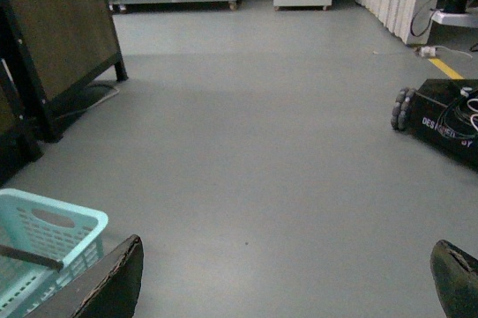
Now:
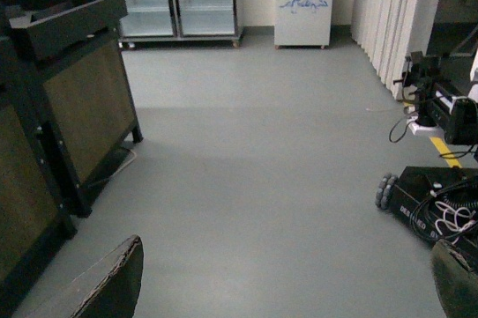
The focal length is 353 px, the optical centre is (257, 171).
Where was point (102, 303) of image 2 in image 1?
on the gripper
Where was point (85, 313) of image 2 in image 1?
on the gripper
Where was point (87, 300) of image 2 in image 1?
on the gripper
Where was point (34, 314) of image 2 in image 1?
on the gripper
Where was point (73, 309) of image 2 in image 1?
on the gripper
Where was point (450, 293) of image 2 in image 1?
on the gripper
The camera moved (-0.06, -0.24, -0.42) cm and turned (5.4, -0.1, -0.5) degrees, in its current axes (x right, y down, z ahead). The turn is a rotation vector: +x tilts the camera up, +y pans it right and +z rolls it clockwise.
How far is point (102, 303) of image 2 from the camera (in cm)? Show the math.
Same point in image 1: it moves with the camera, so can't triangulate
Depth ≈ 7.8 cm
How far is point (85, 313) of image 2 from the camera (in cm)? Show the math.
Same point in image 1: it moves with the camera, so can't triangulate
Depth ≈ 7.2 cm
